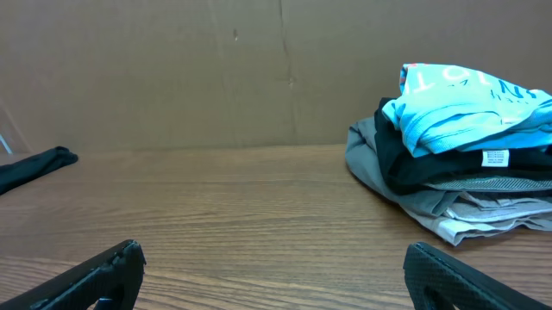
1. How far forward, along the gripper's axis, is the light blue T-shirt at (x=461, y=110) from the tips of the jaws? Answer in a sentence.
The gripper's remaining advance to be level with the light blue T-shirt at (x=461, y=110) is 24.2 centimeters.
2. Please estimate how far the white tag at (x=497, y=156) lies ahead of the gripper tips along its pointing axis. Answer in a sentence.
Only counting the approach direction, the white tag at (x=497, y=156) is forward of the fingertip plane by 20.0 centimeters.
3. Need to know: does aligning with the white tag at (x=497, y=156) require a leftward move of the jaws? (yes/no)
No
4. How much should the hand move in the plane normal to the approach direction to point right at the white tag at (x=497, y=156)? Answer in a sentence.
Aligning the claw with the white tag at (x=497, y=156) in gripper coordinates takes 24.0 centimeters right and 5.5 centimeters down.
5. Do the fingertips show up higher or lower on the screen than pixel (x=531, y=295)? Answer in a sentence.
The fingertips are higher in the picture.
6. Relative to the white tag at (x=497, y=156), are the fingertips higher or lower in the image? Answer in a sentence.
The fingertips are lower in the image.
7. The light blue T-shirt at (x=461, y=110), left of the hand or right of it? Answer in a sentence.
Compared with the jaws, the light blue T-shirt at (x=461, y=110) is off to the right.
